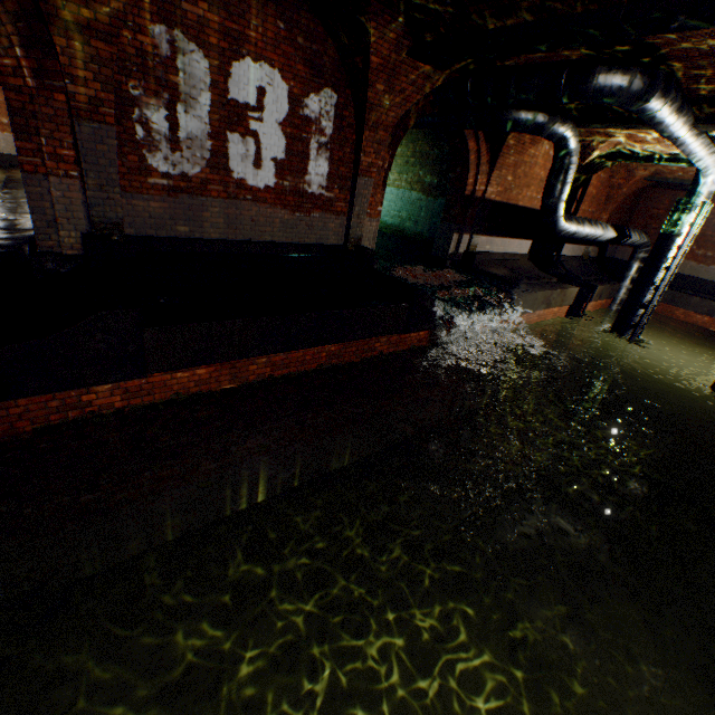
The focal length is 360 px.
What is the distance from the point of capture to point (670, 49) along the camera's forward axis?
219 inches

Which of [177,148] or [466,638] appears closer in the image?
[177,148]

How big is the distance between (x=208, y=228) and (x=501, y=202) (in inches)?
380

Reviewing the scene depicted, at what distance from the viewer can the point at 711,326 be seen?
16.6 m

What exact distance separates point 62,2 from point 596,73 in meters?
7.59

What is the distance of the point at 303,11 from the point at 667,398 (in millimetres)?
21383

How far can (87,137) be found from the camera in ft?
16.5

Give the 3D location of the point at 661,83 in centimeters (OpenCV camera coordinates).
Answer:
(496, -447, 582)

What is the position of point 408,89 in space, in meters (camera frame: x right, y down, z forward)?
(1.02, -5.39, 7.20)

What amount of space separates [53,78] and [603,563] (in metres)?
14.2

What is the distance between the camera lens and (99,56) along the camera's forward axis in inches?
185

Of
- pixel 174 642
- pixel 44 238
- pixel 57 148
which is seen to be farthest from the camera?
pixel 174 642

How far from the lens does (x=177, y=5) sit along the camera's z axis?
5141 millimetres

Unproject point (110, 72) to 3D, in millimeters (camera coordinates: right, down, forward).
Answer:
(-3347, -3861, 4836)

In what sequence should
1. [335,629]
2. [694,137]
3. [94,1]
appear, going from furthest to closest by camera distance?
1. [694,137]
2. [335,629]
3. [94,1]

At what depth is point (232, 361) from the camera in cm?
571

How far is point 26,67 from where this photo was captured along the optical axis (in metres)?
4.48

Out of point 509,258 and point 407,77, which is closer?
point 407,77

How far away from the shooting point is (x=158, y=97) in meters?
5.46

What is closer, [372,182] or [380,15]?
[380,15]

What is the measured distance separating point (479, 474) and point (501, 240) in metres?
8.20

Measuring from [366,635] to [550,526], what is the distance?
6058 mm

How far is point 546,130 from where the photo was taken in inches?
305
